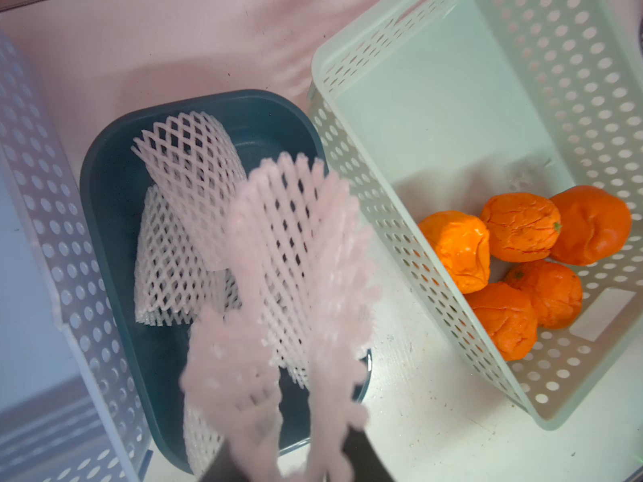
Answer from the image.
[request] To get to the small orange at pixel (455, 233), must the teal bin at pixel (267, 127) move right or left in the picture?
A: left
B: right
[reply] B
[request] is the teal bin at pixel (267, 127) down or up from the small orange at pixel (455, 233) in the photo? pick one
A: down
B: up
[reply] B
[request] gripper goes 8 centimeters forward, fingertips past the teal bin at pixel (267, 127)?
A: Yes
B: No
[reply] B
